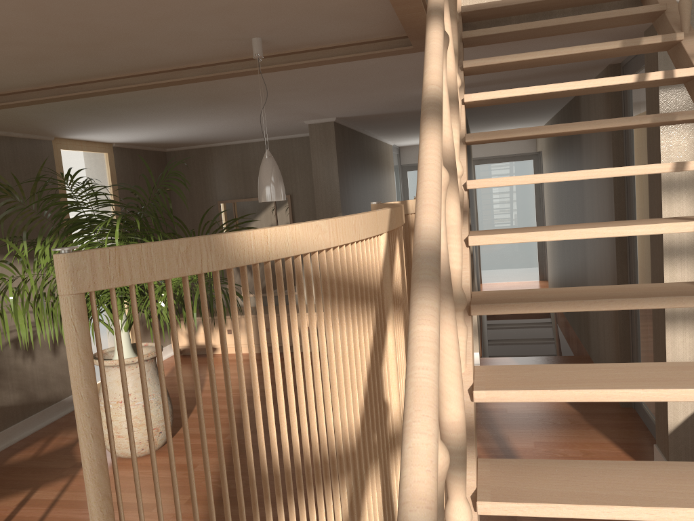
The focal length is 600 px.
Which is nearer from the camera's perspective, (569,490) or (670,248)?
(569,490)

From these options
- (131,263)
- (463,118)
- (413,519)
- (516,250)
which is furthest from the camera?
(516,250)

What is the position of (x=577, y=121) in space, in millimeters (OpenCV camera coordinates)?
(2105, -1270, 5482)

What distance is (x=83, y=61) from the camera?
3104 mm

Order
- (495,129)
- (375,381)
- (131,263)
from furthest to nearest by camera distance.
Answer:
1. (495,129)
2. (375,381)
3. (131,263)

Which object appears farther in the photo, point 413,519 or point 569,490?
point 569,490

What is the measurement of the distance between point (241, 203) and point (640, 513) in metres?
6.25

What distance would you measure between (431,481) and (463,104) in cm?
203

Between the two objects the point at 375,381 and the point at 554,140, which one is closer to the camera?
the point at 375,381

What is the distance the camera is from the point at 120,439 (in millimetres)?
4008

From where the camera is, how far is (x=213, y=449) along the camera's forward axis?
4193mm

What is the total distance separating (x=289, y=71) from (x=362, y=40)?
49cm

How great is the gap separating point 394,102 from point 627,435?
302 cm

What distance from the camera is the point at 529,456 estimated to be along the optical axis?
3683mm

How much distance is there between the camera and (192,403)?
205 inches

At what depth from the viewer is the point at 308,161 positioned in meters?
6.84

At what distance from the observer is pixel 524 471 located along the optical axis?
1385 millimetres

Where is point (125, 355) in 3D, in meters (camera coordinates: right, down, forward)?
(-1.54, 0.66, 4.17)

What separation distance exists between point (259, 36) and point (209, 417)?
310 cm

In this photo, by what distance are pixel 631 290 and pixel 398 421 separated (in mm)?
768

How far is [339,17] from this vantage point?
8.92 ft

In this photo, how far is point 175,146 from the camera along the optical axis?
6937mm

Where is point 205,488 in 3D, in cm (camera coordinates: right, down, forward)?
(-86, 137, 362)
